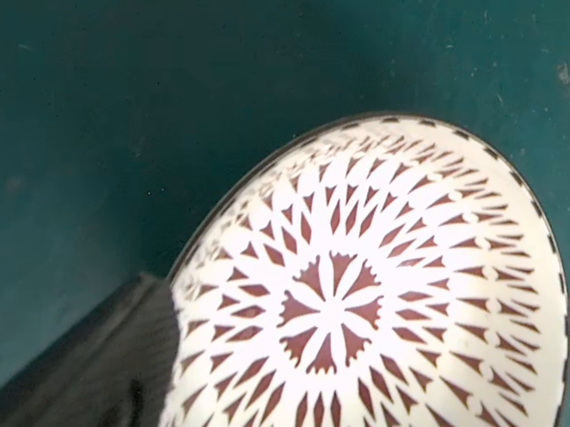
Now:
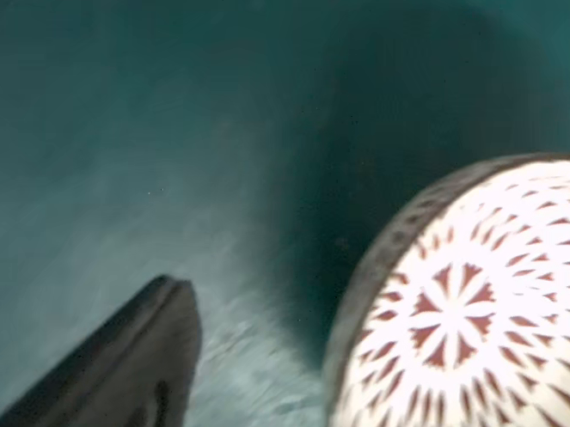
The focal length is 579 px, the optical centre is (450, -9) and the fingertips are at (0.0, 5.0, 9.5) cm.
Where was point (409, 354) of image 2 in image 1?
[287, 365]
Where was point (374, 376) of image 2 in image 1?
[243, 400]
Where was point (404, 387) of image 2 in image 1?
[287, 401]
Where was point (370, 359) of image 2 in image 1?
[234, 384]
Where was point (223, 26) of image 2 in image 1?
out of view
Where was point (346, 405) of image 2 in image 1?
out of view
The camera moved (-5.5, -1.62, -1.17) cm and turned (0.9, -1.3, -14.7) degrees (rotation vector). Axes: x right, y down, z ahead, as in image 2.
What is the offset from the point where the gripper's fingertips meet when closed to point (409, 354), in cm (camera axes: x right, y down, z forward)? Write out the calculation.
Match in image 1: (287, 365)
Lens distortion: small
With the camera's turn undone = (287, 365) rotated by (-0.9, 1.3, 14.7) degrees = (209, 323)
Disparity in x = 209 - 409 = -200 px
Pixels from centre = 209 - 450 = -241 px
Depth = (focal length * move right - pixels from centre * move ahead) / disparity = (579 * (-5.5) - (-241) * (-1.17)) / (-200) = (-3184.5 - 281.97) / (-200) = -3466.47 / (-200) = 17.3 cm
Right of the camera ≈ -1.2 cm
Down from the camera ≈ 10.2 cm
Offset = (right, down, depth) - fingertips = (-1.2, 10.2, 17.3) - (0.0, 5.0, 9.5) = (-1.2, 5.2, 7.8) cm
Between the fingers? no
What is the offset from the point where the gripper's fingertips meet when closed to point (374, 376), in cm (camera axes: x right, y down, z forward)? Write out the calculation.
Match in image 1: (243, 400)
Lens distortion: small
With the camera's turn undone = (243, 400) rotated by (-0.9, 1.3, 14.7) degrees = (158, 345)
Disparity in x = 158 - 374 = -216 px
Pixels from centre = 158 - 450 = -292 px
Depth = (focal length * move right - pixels from centre * move ahead) / disparity = (579 * (-5.5) - (-292) * (-1.17)) / (-216) = (-3184.5 - 341.64) / (-216) = -3526.14 / (-216) = 16.3 cm
Right of the camera ≈ -2.2 cm
Down from the camera ≈ 10.2 cm
Offset = (right, down, depth) - fingertips = (-2.2, 10.2, 16.3) - (0.0, 5.0, 9.5) = (-2.2, 5.2, 6.8) cm
Between the fingers? no
